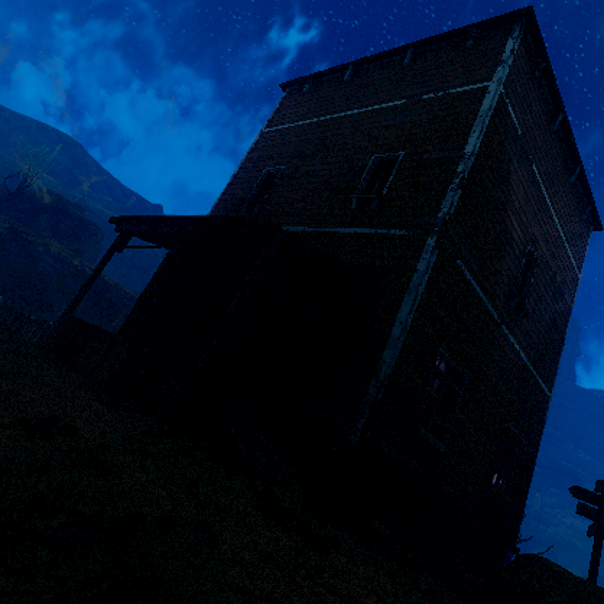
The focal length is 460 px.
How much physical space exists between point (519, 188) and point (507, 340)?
3605mm

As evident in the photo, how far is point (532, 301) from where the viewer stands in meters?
12.0

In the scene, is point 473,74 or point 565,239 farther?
point 565,239

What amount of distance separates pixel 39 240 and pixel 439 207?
27959mm

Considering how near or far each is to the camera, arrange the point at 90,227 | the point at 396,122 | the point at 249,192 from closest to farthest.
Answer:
the point at 396,122, the point at 249,192, the point at 90,227

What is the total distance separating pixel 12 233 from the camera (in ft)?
92.0

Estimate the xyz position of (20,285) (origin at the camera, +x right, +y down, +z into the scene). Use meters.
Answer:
(-15.12, -0.97, 25.11)

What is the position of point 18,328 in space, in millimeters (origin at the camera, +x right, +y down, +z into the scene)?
(-8555, 757, 14231)

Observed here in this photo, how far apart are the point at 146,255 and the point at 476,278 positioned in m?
60.4

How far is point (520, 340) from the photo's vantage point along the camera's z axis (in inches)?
458

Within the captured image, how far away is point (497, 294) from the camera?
10.4m

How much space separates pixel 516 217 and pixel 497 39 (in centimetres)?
419

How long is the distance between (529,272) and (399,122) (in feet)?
16.6

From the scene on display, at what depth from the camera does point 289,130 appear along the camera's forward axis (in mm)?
13888

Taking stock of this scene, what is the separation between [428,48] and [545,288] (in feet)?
23.6

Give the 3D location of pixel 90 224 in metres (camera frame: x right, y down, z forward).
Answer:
(-18.51, -6.86, 40.14)

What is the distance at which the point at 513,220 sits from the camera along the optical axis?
10.7 meters

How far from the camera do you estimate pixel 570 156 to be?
1298 cm

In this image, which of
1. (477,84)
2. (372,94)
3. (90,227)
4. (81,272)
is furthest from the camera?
(90,227)

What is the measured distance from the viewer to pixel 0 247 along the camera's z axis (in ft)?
86.2

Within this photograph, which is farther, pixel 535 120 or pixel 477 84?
pixel 535 120

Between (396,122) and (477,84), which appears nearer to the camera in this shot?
(477,84)

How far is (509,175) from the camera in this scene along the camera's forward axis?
1022cm
